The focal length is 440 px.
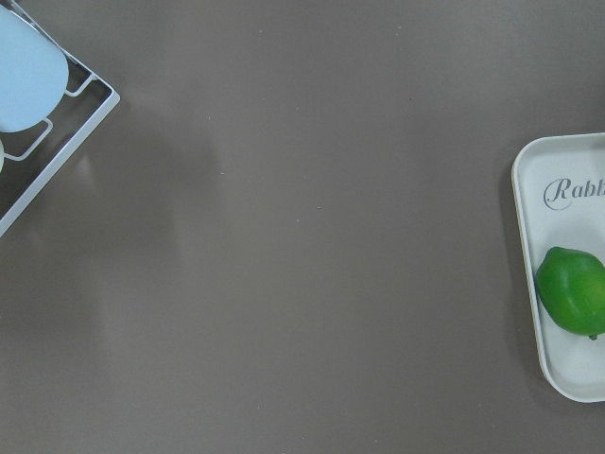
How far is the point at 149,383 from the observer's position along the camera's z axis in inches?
14.30

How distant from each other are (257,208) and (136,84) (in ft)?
0.523

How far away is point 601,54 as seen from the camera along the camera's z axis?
404mm

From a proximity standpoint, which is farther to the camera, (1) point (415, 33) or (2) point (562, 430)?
(1) point (415, 33)

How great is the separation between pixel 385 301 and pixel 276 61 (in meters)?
0.235

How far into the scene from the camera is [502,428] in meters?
0.359

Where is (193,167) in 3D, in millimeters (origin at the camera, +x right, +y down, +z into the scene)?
(-97, -54, 388)

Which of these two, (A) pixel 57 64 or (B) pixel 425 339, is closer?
(A) pixel 57 64

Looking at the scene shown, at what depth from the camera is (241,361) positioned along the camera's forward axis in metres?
0.366

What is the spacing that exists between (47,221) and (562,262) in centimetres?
42.4

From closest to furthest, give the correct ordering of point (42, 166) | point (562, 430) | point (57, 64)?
point (57, 64), point (562, 430), point (42, 166)

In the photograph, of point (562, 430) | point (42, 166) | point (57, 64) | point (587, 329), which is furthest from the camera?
point (42, 166)

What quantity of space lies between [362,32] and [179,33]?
16.9 cm

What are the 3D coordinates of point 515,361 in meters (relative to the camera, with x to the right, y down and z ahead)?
(0.177, 0.110, 0.366)

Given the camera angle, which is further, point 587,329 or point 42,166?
point 42,166

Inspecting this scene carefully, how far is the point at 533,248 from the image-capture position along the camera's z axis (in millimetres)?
376

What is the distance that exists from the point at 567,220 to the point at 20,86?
1.422 feet

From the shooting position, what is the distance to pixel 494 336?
36.9cm

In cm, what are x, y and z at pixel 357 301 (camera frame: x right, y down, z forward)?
(4.6, 6.1, 37.3)

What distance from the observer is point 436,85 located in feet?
1.308

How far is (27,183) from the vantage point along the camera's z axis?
384 millimetres

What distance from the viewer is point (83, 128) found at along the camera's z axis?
1.255 ft

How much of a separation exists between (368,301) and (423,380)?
3.09 inches
